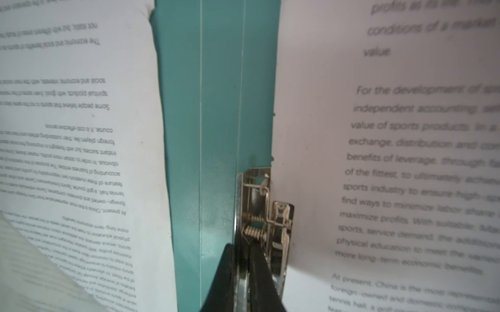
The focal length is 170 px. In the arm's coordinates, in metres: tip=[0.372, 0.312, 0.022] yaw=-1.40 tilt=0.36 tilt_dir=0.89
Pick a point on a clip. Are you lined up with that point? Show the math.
Clip: pixel (266, 216)
Spot straight below the gripper: (238, 245)
Error right in the picture ≈ 0.015 m
Error up in the picture ≈ 0.022 m
Picture right, in the arm's axes = (cos(yaw), sin(yaw)) = (cos(-1.40), sin(-1.40)) = (0.170, -0.985)
Picture up, in the arm's axes = (-sin(yaw), cos(yaw)) = (0.985, 0.170)
Move = error right * picture right + error up * picture up = 0.015 * (0.170, -0.985) + 0.022 * (0.985, 0.170) = (0.024, -0.011) m
Target = tip + move = (0.372, 0.312) + (0.024, -0.011) = (0.396, 0.301) m
Distance to move = sqrt(0.024^2 + (-0.011)^2) = 0.026 m
Lined up (within 0.02 m)? 0.026 >= 0.02, so no
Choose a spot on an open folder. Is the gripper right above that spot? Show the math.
Open folder: pixel (216, 108)
Spot straight below the gripper: (238, 245)
Error right in the picture ≈ -0.010 m
Error up in the picture ≈ 0.071 m
Picture right, in the arm's axes = (cos(yaw), sin(yaw)) = (cos(-1.40), sin(-1.40)) = (0.170, -0.985)
Picture up, in the arm's axes = (-sin(yaw), cos(yaw)) = (0.985, 0.170)
Move = error right * picture right + error up * picture up = -0.010 * (0.170, -0.985) + 0.071 * (0.985, 0.170) = (0.068, 0.022) m
Target = tip + move = (0.372, 0.312) + (0.068, 0.022) = (0.440, 0.334) m
Distance to move = sqrt(0.068^2 + 0.022^2) = 0.071 m
Lined up (within 0.02 m)? 0.071 >= 0.02, so no
